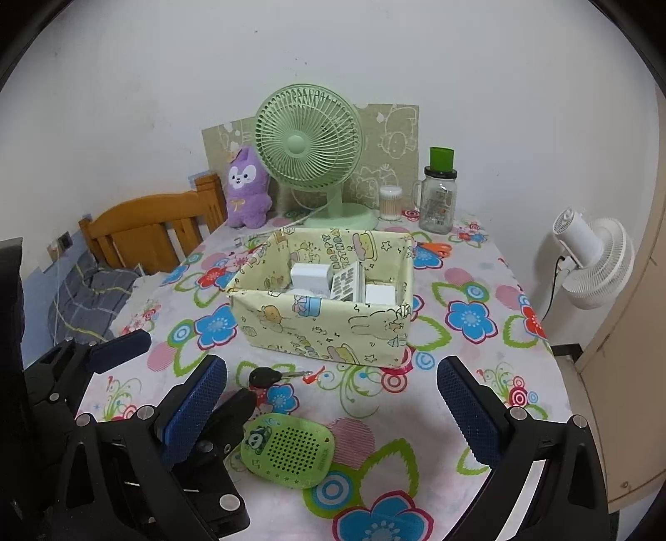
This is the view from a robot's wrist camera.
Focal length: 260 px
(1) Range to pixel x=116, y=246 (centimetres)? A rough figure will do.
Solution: About 89 centimetres.
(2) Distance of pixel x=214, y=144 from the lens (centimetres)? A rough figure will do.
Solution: About 61 centimetres.
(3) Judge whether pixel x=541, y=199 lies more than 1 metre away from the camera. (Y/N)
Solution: N.
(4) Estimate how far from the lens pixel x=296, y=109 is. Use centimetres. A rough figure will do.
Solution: About 36 centimetres.
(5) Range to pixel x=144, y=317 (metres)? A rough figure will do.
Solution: About 0.39 metres.
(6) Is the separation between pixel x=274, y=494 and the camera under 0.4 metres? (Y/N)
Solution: Y.
